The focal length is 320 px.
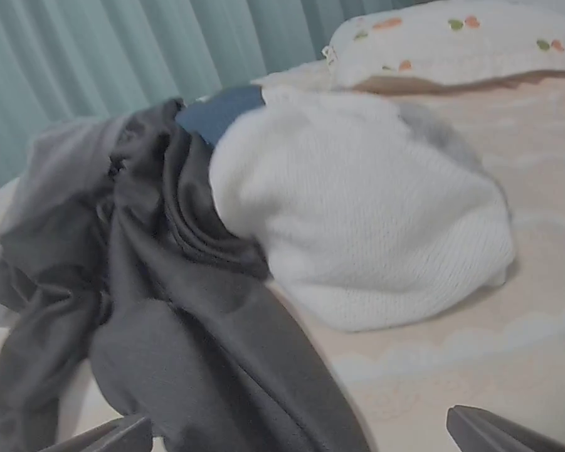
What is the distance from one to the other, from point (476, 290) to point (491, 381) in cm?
5.0

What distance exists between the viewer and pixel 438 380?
4.57 inches

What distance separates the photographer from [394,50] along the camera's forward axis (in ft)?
1.328

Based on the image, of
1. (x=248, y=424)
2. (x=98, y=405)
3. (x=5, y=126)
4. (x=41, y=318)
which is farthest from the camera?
(x=5, y=126)

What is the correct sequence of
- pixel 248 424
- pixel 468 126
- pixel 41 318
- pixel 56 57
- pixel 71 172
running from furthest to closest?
pixel 56 57 → pixel 468 126 → pixel 71 172 → pixel 41 318 → pixel 248 424

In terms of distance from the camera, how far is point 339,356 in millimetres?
142

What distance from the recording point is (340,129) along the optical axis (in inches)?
6.20

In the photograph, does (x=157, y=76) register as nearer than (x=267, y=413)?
No

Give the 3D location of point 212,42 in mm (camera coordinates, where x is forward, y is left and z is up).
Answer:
(1234, 285, 752)

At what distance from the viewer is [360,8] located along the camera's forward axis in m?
1.170

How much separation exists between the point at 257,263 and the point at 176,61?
4.540 feet

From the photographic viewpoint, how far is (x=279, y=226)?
0.159 meters

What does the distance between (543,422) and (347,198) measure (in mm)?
122

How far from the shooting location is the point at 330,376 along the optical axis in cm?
13.0

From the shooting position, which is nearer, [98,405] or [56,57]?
[98,405]

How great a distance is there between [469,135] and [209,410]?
0.307m

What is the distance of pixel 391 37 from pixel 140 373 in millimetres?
486

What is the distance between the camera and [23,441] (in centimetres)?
12.1

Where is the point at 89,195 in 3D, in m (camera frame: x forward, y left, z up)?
(0.267, 0.172, 0.029)

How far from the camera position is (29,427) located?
128 mm

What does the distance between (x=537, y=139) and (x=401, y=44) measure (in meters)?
0.243

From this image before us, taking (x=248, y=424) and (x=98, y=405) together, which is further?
(x=98, y=405)

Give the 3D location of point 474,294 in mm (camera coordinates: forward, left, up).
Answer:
(143, -95, -33)
